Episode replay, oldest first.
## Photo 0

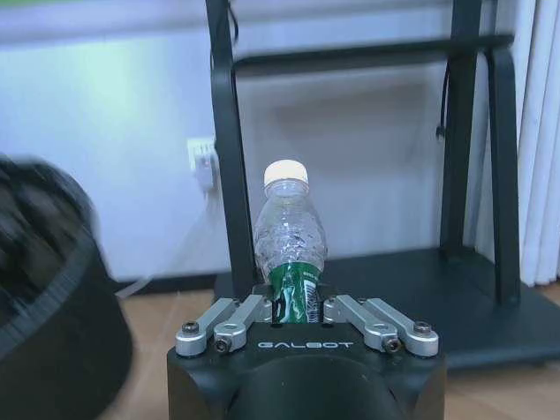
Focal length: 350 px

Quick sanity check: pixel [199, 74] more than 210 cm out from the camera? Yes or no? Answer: no
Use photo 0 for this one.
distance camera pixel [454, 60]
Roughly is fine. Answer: roughly 74 cm
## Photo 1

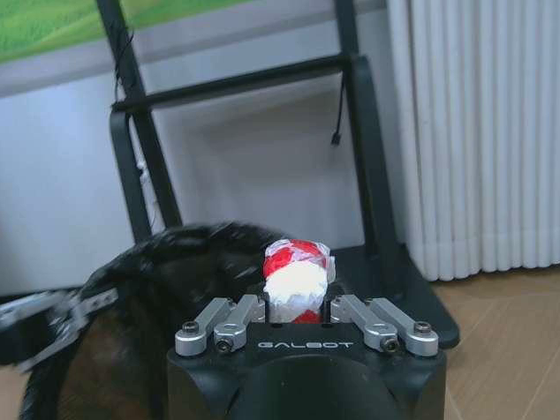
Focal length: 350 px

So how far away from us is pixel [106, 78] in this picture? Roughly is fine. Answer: roughly 95 cm
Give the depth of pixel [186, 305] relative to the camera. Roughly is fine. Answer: roughly 34 cm
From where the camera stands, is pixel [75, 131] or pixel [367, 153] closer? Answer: pixel [367, 153]
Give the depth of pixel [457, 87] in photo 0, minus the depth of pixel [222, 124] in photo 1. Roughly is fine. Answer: -20 cm
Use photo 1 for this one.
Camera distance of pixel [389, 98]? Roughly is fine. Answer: roughly 86 cm
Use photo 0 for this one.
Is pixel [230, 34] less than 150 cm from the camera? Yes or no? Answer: yes
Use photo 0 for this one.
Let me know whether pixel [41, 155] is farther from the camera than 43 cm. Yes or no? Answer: yes
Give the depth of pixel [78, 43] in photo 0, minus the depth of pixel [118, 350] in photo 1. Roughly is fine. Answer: 51 cm
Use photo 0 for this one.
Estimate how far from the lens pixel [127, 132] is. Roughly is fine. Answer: roughly 87 cm
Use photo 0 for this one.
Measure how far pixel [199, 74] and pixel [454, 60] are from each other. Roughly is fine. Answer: roughly 58 cm
